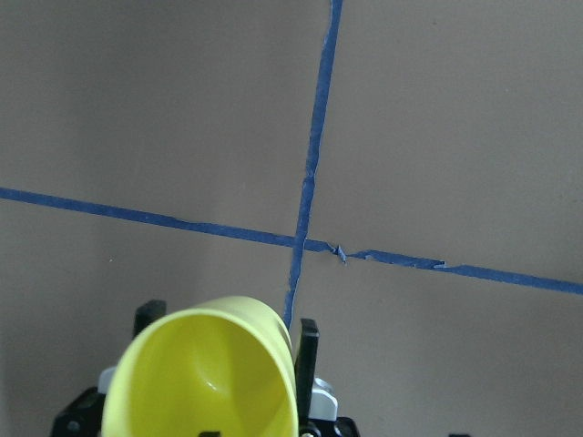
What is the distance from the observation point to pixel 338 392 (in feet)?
1.316

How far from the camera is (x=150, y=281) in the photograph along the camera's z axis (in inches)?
15.05

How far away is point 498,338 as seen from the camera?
375mm

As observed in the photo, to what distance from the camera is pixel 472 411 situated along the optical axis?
1.303 feet

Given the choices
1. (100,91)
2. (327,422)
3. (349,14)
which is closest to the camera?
(327,422)

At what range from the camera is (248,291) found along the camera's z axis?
1.244 feet

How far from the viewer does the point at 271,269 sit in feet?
1.220

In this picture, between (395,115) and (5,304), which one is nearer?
(395,115)

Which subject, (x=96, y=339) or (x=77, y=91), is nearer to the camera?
(x=77, y=91)

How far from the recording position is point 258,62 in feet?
1.069

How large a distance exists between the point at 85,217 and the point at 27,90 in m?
0.112

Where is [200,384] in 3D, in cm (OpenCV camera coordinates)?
(-4.5, 8.3, 20.8)

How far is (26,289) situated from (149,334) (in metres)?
0.293

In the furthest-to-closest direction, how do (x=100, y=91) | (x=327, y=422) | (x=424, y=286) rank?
(x=424, y=286) → (x=100, y=91) → (x=327, y=422)

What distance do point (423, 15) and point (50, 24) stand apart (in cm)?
28.6

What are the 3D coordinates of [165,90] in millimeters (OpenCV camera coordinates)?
(-101, -101, 336)

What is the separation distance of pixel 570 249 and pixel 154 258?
1.167ft

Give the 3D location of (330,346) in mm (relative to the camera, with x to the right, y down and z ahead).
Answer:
(35, 119, 389)

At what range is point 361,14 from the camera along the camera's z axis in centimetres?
31.2

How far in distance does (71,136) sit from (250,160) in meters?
0.151

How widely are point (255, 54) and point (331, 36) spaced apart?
5.9cm

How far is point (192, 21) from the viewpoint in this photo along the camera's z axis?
1.052 feet

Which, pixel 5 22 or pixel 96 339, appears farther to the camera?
pixel 96 339
